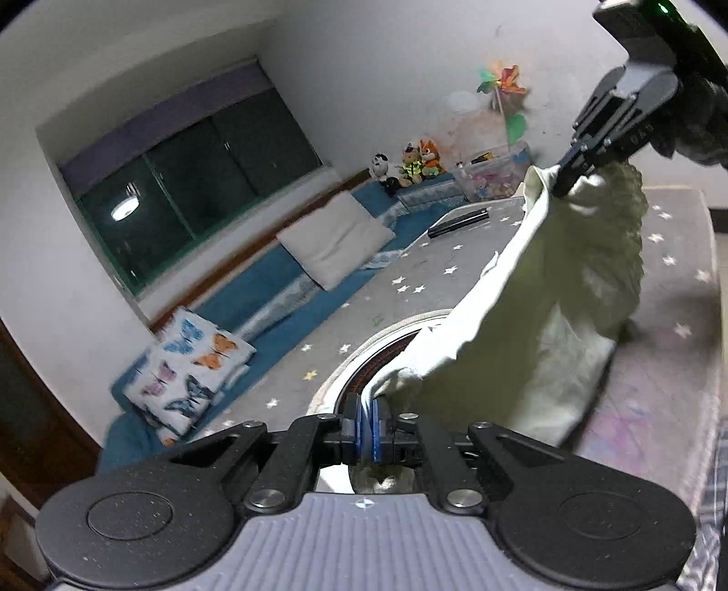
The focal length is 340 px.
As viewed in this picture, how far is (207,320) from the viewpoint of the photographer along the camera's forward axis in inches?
65.09

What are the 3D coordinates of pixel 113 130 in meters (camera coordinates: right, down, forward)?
(-2.085, -1.555, 1.865)

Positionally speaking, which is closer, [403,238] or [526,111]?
[526,111]

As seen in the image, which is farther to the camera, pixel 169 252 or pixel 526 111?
pixel 169 252

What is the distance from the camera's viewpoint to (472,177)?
1711 mm

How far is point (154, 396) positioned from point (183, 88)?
101.82 inches

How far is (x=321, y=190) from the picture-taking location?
2.85 m

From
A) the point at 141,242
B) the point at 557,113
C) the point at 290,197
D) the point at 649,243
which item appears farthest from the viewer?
the point at 290,197

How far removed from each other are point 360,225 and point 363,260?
25.3cm

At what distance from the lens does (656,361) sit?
23.0cm

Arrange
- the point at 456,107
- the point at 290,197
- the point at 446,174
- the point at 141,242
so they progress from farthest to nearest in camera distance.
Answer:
the point at 290,197, the point at 141,242, the point at 446,174, the point at 456,107

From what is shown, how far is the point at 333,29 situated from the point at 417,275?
231.7 centimetres

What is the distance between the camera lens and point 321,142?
277.6 centimetres

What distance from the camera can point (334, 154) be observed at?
278.7 cm

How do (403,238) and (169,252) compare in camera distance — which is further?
(169,252)

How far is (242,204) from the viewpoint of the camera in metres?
2.63

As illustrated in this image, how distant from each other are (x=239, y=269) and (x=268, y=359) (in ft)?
2.90

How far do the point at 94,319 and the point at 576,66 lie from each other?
2.88 metres

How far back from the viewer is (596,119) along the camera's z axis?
7.30 inches

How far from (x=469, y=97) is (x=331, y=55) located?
117.5 cm

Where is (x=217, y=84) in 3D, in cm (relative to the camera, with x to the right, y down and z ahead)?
(-134.8, -211.7, 228.9)

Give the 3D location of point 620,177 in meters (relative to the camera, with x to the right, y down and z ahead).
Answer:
(0.209, -0.117, 0.202)

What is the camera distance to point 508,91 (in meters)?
1.30
